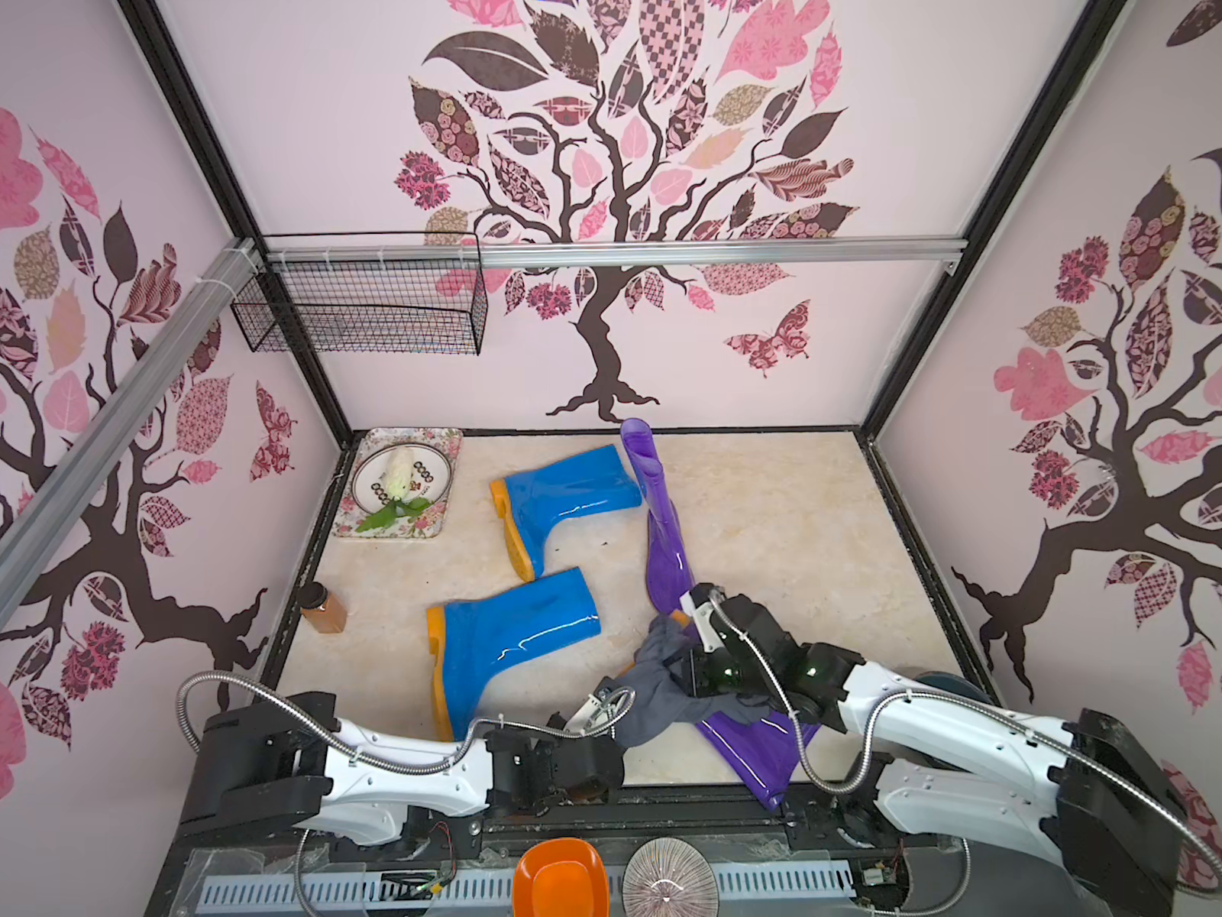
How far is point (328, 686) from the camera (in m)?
0.886
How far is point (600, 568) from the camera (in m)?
1.012
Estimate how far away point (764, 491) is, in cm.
112.9
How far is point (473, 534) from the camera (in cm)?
106.2
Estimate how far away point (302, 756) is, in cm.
47.4
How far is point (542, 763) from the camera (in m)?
0.615
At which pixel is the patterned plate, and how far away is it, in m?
(431, 474), 1.145 m
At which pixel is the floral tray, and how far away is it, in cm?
(353, 515), 108.6 cm
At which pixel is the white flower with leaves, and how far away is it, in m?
(399, 465), 1.108 m
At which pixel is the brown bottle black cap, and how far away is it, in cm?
(324, 611), 87.6 cm
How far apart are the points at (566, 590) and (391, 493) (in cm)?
40.5
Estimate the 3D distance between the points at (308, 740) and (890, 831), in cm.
64.2
